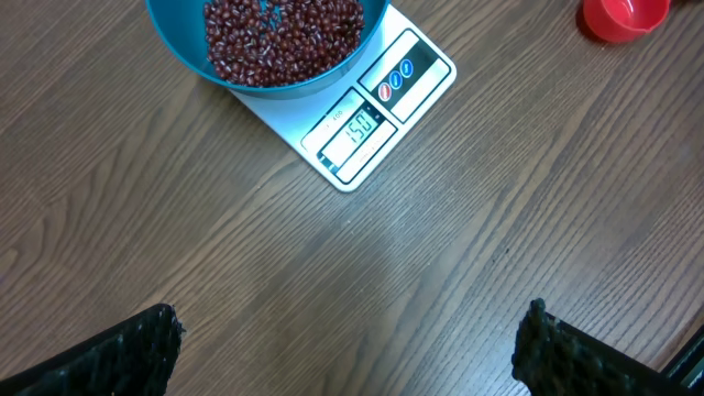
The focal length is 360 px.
Is the scale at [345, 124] less than 11cm away from the gripper tips or not?
No
Do the fingers need to come up or go down in the wrist cam's view to aim at the blue bowl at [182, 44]?
For pointing at the blue bowl, the required shift in the wrist image is up.
How far forward must the end effector still travel before its fingertips draw even with the blue bowl?
In the pointing direction, the distance still to close between the jaws and the blue bowl is 19.9cm.
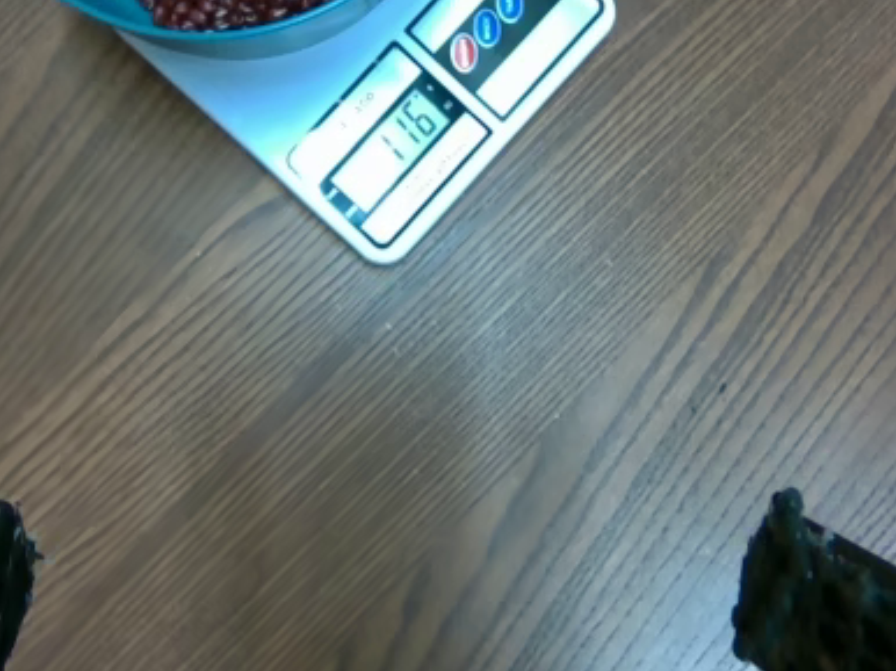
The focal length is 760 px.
Is the scale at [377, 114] less than 55cm away from the gripper tips or not?
Yes
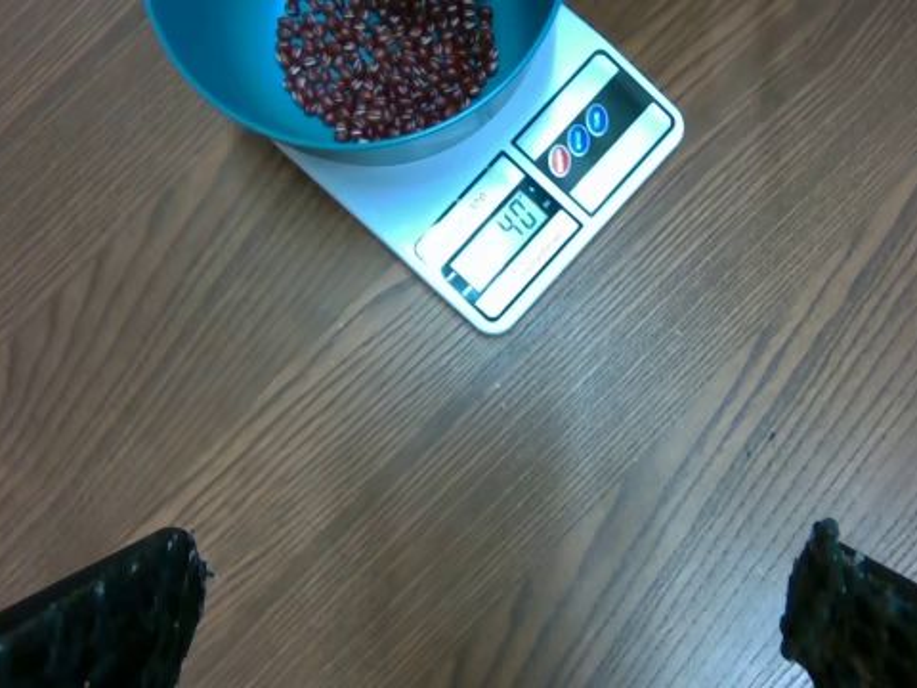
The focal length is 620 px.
Is the white scale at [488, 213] less than 30cm away from the gripper tips or not?
Yes
